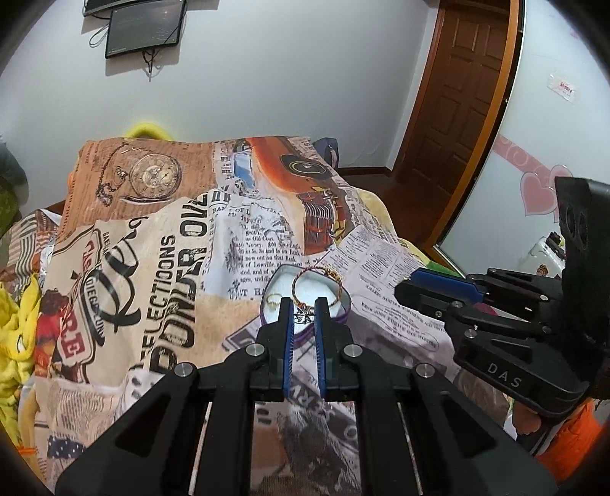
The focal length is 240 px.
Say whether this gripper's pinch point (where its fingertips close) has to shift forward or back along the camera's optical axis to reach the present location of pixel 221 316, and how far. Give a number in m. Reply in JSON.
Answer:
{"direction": "forward", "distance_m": 0.114}

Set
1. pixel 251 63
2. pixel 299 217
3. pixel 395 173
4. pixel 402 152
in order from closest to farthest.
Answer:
pixel 299 217
pixel 251 63
pixel 402 152
pixel 395 173

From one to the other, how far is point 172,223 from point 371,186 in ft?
6.289

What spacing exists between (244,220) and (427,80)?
2.103m

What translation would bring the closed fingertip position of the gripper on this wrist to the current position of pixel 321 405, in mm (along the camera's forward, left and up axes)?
(54, -15, -116)

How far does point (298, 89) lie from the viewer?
1.250 m

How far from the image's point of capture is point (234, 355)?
0.242 feet

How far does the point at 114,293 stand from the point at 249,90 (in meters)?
1.311

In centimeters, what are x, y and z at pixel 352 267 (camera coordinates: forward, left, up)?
(33.8, -6.7, -3.1)

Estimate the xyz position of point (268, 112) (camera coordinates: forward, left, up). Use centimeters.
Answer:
(127.4, 23.1, 82.4)

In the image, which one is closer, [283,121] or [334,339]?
[334,339]

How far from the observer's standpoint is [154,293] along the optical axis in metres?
0.230

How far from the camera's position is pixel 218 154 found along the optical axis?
66.5 cm

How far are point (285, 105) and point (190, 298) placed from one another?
55.80 inches

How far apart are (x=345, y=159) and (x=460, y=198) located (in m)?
1.091

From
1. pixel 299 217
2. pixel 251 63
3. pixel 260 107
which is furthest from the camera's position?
pixel 260 107

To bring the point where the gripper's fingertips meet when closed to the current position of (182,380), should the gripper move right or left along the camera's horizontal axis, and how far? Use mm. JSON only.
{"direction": "left", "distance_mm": 39}

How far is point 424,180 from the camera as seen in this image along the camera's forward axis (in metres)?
1.828

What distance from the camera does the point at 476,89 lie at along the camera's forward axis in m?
1.110

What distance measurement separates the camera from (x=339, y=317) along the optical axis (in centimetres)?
23.8

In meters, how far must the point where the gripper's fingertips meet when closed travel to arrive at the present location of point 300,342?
0.123

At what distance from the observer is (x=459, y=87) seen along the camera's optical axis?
1.226 m

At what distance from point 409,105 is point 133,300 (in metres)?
2.310

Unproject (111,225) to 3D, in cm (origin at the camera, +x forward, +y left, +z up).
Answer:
(32.2, 35.9, 3.8)

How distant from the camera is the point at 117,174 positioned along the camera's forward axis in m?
0.380

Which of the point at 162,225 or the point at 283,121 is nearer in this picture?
the point at 162,225
